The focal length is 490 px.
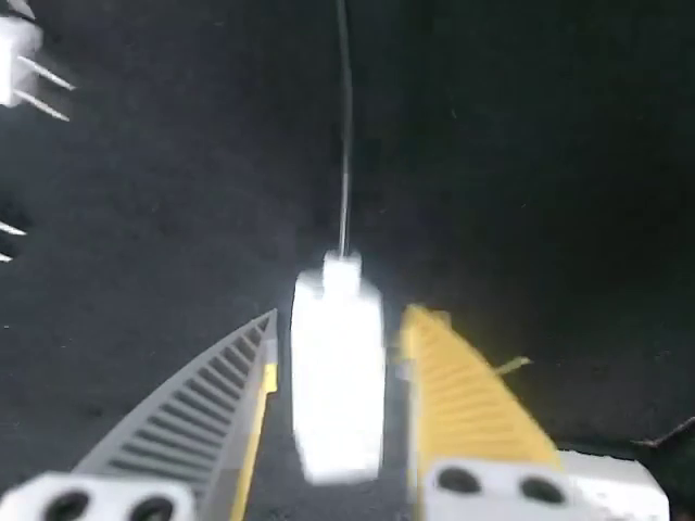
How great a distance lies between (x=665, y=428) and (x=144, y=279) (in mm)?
210

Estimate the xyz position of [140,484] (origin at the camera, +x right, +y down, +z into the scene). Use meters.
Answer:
(-0.028, 0.033, 0.072)

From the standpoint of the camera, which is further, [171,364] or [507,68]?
[171,364]

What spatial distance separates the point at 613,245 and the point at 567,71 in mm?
61

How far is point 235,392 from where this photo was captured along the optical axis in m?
0.10

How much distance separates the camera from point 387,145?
16.0 cm

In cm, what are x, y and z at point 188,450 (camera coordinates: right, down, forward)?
(-2.4, 3.3, 8.2)

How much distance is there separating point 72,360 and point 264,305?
0.269ft

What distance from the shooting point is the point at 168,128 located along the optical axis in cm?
16.1

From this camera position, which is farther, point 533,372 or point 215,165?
point 533,372

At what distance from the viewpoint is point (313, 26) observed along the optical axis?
0.15 metres

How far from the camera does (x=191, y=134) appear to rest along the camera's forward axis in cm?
16.1

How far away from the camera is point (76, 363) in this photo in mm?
196

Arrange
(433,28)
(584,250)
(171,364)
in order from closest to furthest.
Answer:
(433,28) < (584,250) < (171,364)

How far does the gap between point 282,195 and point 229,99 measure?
0.04 m

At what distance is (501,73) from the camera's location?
15.1 cm

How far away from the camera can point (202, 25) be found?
0.489 ft

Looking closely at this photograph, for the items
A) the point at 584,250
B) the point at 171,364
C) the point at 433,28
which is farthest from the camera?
the point at 171,364

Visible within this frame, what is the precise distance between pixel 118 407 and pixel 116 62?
0.13 meters

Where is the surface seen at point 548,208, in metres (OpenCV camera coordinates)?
(0.071, -0.015, 0.166)

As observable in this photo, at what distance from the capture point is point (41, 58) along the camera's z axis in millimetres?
154

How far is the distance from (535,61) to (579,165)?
3.6 cm

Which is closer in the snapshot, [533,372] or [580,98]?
[580,98]
